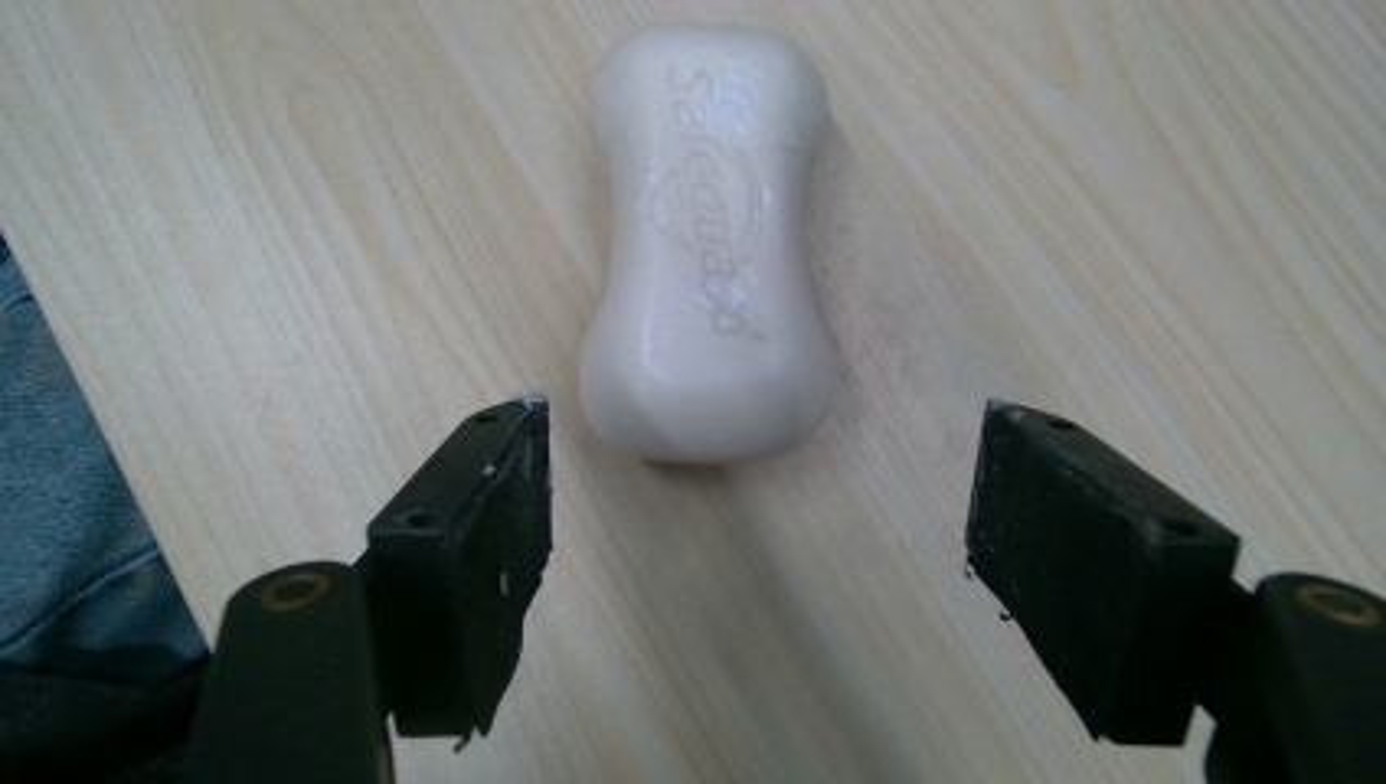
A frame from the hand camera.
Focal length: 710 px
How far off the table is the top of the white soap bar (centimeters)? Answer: roughly 3.1 cm
